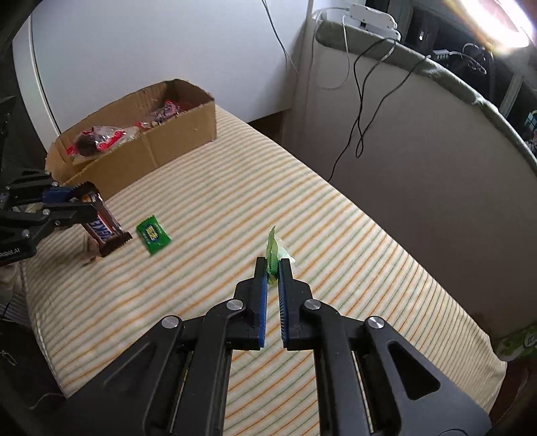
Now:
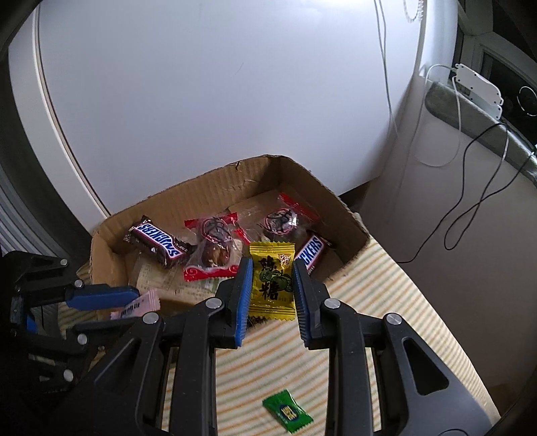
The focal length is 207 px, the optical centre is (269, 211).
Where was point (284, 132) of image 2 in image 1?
[180, 68]
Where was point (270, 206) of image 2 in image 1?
hidden
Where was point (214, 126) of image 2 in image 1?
[130, 68]
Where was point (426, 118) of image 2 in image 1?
[319, 50]
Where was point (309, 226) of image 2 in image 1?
hidden
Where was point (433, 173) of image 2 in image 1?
[332, 94]
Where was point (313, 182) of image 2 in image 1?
[189, 87]
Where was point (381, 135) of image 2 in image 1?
[278, 69]
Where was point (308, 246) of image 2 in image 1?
hidden
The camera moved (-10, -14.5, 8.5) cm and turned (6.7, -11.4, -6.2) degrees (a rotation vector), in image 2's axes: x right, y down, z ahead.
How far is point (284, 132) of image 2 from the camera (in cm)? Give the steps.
Same point in image 1: (180, 68)
Lens distortion: too large to triangulate
Depth by eye ≈ 28.0 cm
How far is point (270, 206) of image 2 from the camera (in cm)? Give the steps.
Same point in image 1: hidden, so can't triangulate
Depth by eye ≈ 27.5 cm
